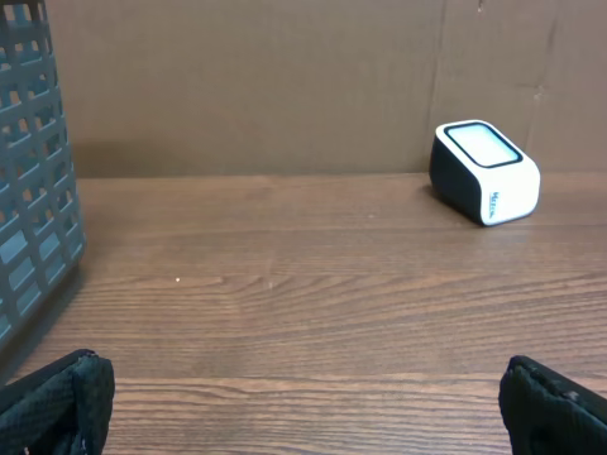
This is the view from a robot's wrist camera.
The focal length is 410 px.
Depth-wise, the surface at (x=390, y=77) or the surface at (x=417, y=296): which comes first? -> the surface at (x=417, y=296)
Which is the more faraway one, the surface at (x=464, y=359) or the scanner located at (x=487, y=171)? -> The scanner located at (x=487, y=171), I'd say.
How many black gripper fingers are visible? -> There are two black gripper fingers visible.
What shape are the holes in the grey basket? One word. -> Rectangular
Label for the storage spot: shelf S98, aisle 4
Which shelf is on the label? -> The label says shelf S98.
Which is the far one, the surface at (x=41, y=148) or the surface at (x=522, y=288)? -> The surface at (x=522, y=288) is more distant.
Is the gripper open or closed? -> The gripper is open.
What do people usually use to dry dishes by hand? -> A dish towel
